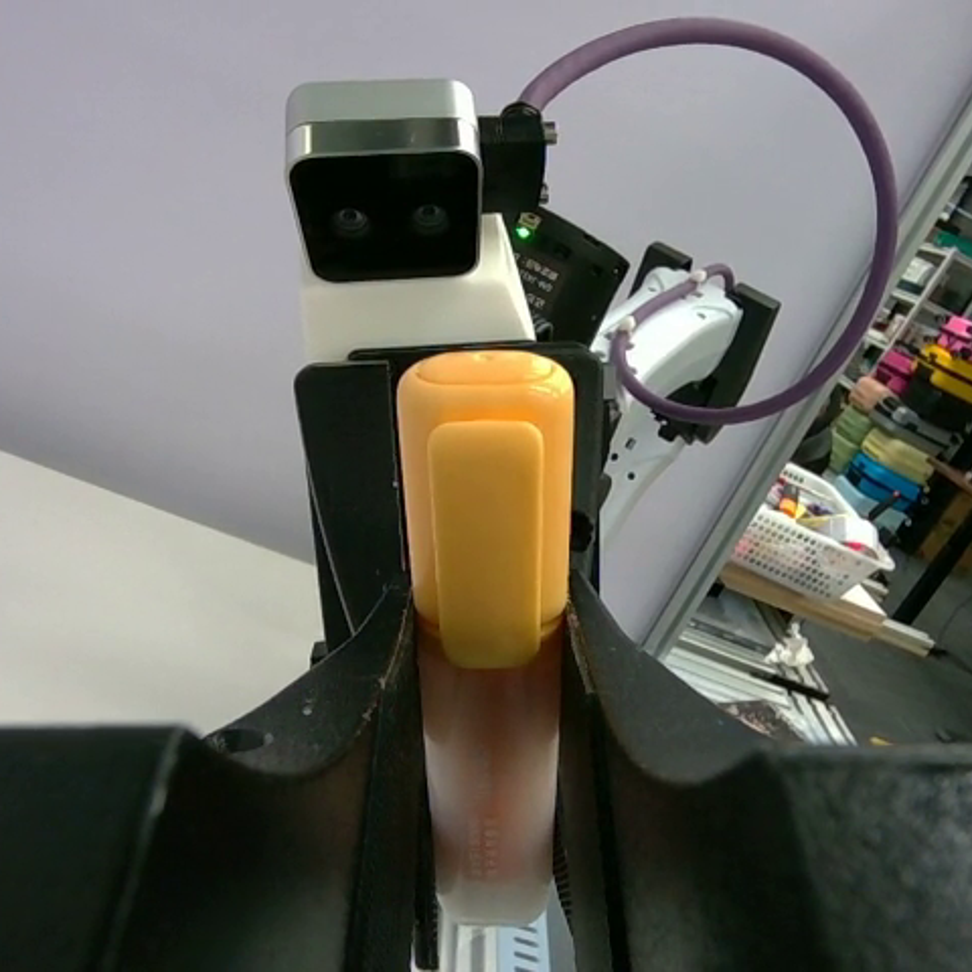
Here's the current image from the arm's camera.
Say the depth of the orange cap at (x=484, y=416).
4.2 inches

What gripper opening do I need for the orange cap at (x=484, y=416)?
0.9 inches

